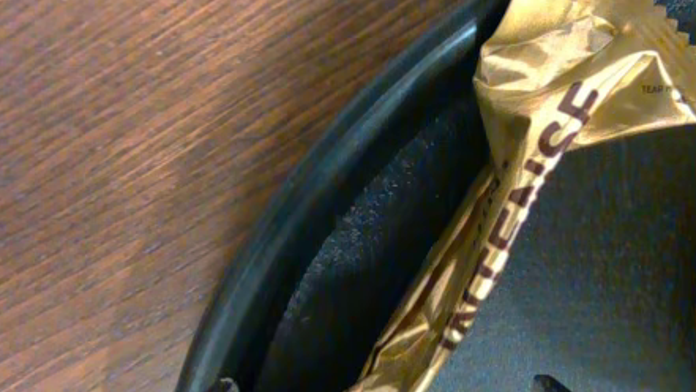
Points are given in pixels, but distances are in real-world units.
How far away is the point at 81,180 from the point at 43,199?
0.040ft

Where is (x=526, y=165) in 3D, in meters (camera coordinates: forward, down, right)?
(0.090, -0.005, 0.032)

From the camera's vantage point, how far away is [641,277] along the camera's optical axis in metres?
0.123

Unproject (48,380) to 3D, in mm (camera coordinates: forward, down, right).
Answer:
(155, 55, -88)

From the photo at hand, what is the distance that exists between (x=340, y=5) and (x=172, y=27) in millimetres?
42

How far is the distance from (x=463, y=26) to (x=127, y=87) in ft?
0.282

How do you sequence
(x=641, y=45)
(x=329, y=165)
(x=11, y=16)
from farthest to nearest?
(x=11, y=16), (x=329, y=165), (x=641, y=45)

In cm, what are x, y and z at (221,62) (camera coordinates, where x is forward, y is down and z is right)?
(13.3, -3.3, -3.1)

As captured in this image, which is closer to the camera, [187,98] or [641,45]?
[641,45]

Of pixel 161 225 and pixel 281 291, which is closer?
pixel 281 291

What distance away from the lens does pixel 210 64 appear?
0.438ft

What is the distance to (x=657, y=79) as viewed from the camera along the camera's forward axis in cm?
8.9

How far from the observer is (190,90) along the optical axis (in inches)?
5.33

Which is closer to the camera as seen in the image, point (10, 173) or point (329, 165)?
point (329, 165)

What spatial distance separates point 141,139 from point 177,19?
1.25 inches

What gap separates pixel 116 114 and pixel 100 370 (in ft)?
0.246

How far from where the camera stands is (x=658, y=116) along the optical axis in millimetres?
89

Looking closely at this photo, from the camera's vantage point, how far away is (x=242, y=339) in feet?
0.397

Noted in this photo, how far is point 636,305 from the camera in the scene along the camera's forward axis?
0.125 meters

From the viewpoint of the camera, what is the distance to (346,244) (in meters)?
0.122

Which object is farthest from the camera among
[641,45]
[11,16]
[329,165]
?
[11,16]

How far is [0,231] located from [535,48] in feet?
0.474

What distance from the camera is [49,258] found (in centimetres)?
14.7
